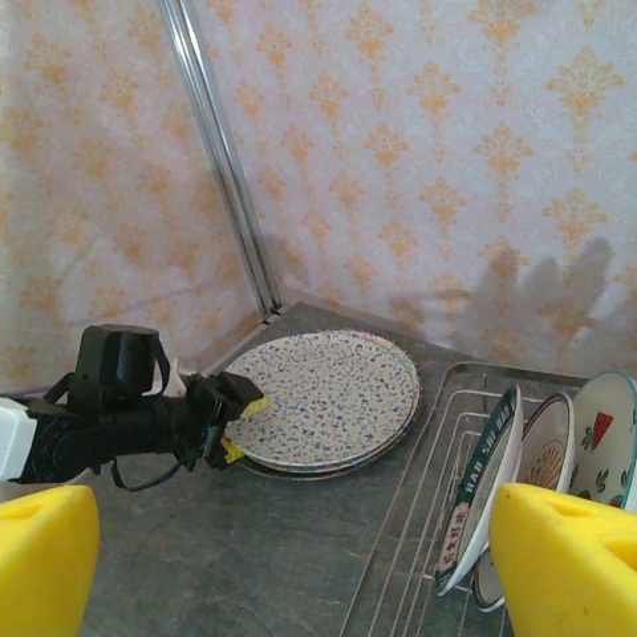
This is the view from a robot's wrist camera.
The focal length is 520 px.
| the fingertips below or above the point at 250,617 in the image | above |
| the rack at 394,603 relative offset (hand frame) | 3.6 inches to the right / 14.4 inches down / 9.2 inches forward |
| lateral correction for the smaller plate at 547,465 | right |
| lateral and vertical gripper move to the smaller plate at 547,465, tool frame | 7.7 inches to the right / 8.0 inches down |
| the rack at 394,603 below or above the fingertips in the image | below |
